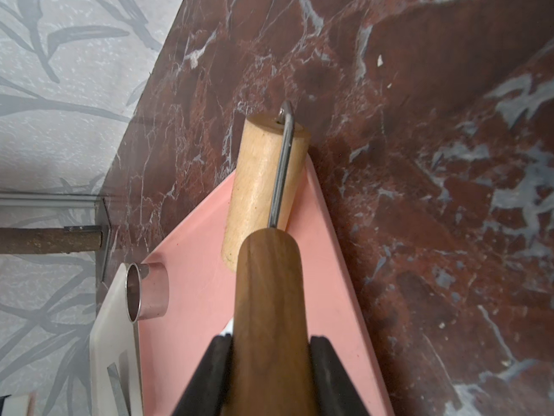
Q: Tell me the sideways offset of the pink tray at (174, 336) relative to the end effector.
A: 11.7 centimeters to the left.
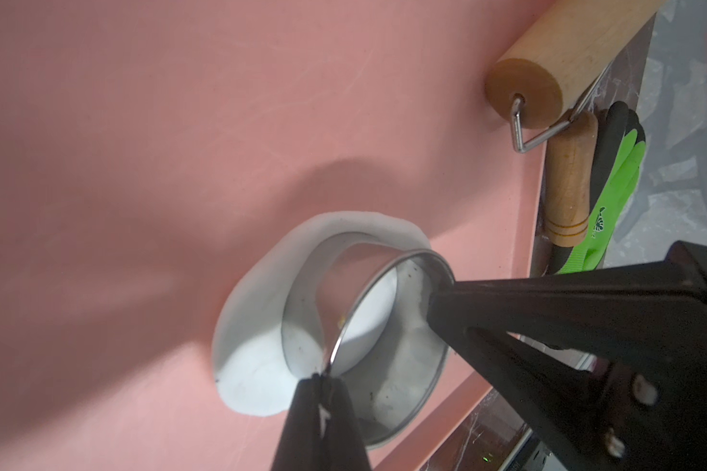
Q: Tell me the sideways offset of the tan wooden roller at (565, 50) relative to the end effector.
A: 11.1 centimeters to the right.
